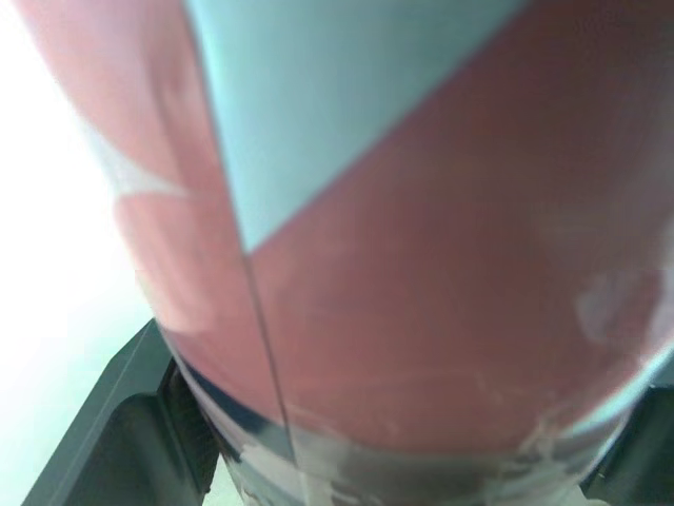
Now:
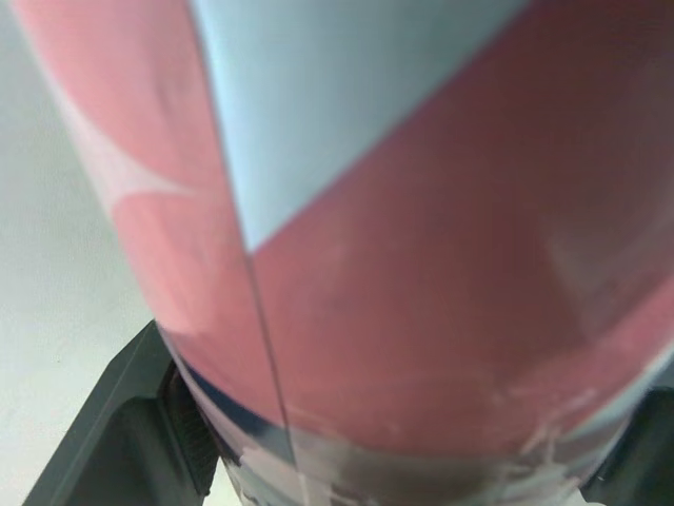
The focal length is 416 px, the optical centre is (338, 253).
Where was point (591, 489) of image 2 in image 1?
on the gripper
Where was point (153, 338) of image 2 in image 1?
on the gripper
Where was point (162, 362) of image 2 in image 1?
on the gripper
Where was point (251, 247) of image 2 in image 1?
moved
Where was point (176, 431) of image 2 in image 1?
on the gripper
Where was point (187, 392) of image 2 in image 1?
on the gripper
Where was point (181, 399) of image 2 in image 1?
on the gripper
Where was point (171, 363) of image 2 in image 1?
on the gripper
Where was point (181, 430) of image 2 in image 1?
on the gripper
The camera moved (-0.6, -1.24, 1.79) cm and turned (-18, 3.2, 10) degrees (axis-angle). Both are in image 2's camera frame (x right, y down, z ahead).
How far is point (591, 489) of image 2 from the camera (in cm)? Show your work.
Match in image 1: it moves with the camera, so can't triangulate
Estimated depth ≈ 6.3 cm
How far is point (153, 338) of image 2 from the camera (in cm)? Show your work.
Match in image 1: it moves with the camera, so can't triangulate
Estimated depth ≈ 6.5 cm
